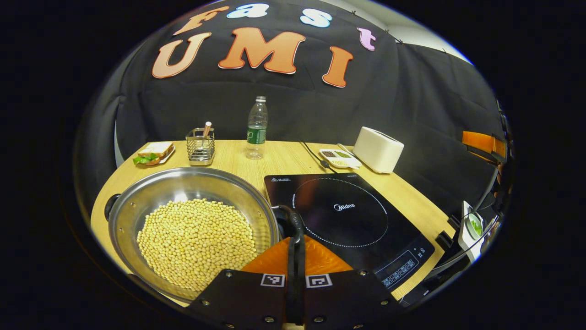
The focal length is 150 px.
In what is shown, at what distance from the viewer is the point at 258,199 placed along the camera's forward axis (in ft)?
0.707

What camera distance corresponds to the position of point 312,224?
8.20 inches

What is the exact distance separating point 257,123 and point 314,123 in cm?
43.5

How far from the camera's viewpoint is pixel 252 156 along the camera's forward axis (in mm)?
466

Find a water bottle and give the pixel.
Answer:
(256, 128)

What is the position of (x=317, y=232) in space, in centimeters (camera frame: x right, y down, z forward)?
(3.7, 10.7, 19.6)

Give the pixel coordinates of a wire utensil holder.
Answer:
(200, 146)

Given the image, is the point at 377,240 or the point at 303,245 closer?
the point at 303,245

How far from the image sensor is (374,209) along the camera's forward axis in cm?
26.1

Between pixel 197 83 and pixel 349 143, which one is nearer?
pixel 197 83

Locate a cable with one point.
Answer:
(313, 153)

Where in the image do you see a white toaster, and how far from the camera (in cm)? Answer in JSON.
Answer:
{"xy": [377, 149], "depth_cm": 53.2}

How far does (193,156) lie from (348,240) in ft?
1.466

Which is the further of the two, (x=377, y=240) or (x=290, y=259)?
(x=377, y=240)

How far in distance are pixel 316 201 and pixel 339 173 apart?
5.89 inches

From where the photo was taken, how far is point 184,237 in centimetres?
15.3

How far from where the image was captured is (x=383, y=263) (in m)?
0.141

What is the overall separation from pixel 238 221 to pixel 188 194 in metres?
0.121

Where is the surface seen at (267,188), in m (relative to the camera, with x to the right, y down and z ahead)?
(-0.046, 0.041, 0.267)

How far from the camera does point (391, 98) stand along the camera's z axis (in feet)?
2.583

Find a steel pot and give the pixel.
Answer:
[137, 201]

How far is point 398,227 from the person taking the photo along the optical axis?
0.214m

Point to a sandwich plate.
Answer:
(153,152)
